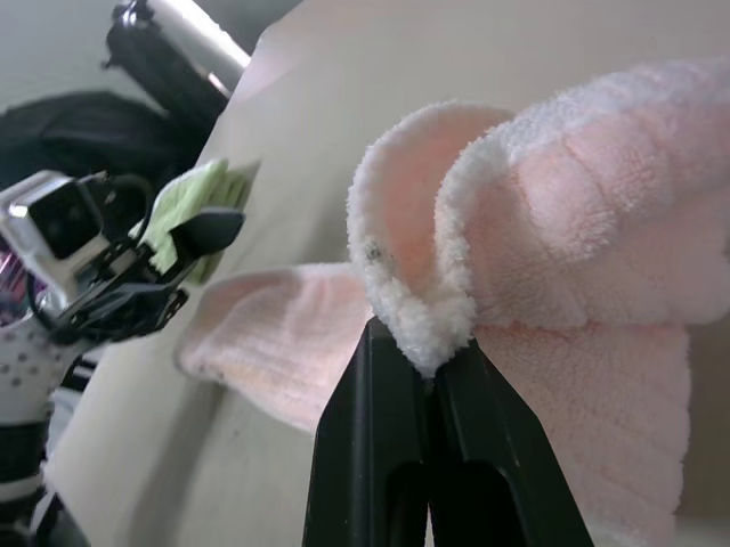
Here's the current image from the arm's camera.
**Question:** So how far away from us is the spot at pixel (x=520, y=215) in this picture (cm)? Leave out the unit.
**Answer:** 8.7

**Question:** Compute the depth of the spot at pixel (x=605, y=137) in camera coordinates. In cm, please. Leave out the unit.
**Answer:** 7.8

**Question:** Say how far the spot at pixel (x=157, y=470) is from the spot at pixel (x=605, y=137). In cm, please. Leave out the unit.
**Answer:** 38.8

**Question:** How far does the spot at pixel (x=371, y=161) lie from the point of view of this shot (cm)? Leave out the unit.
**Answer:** 9.0

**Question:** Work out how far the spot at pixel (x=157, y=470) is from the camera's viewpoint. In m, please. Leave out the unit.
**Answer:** 0.355

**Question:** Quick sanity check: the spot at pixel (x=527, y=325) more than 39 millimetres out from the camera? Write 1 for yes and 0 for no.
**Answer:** 1

